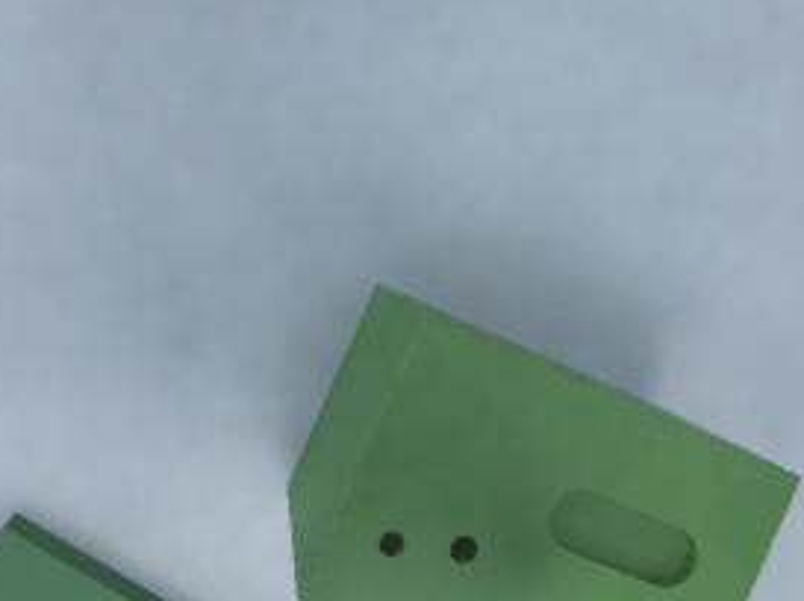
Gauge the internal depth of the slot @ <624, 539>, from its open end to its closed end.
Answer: ~0.004 metres
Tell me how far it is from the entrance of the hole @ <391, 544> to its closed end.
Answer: ~0.006 metres
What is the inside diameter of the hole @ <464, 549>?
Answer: ~0.006 metres
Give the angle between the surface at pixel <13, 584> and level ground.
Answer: ~0 deg
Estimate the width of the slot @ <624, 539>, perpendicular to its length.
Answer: ~0.013 metres
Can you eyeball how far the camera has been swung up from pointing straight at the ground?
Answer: ~10 deg
